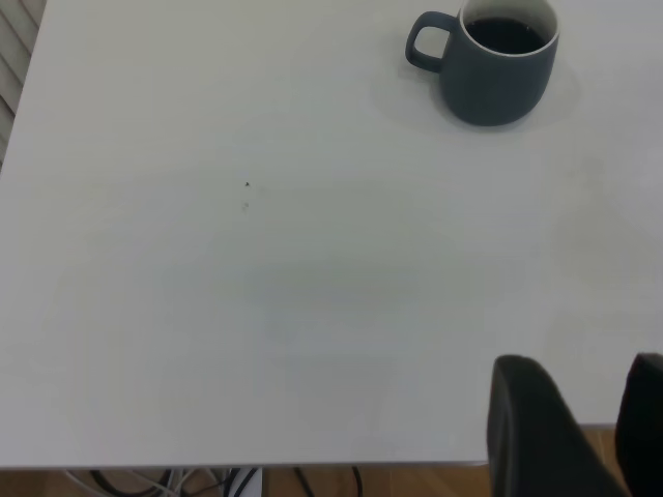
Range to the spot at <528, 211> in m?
Around 0.531 m
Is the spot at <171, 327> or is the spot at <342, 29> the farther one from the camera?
The spot at <342, 29>
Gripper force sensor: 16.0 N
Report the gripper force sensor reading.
16.0 N
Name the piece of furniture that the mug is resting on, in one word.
table
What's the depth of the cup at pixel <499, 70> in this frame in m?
Around 0.509 m
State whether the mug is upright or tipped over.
upright
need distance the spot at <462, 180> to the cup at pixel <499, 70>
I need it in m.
Around 0.093 m
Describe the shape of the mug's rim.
round
